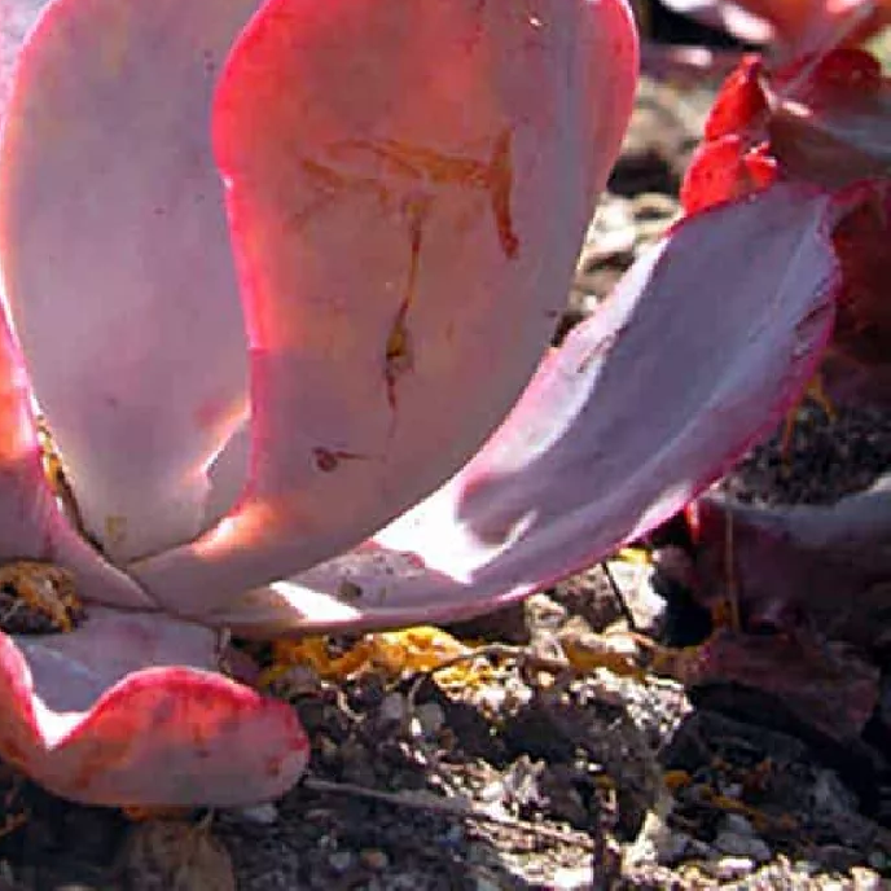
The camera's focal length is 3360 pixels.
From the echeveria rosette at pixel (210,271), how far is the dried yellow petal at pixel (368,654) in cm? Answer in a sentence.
The segment joining the echeveria rosette at pixel (210,271) and the dried yellow petal at pixel (368,654) has a length of 9.8 centimeters.
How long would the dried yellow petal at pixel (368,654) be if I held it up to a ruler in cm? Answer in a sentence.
The real-world length of the dried yellow petal at pixel (368,654) comes to approximately 4.1 centimeters.
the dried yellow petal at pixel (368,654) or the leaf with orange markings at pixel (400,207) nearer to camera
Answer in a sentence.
In this photo, of the dried yellow petal at pixel (368,654) and the leaf with orange markings at pixel (400,207), the one closer to the camera is the leaf with orange markings.
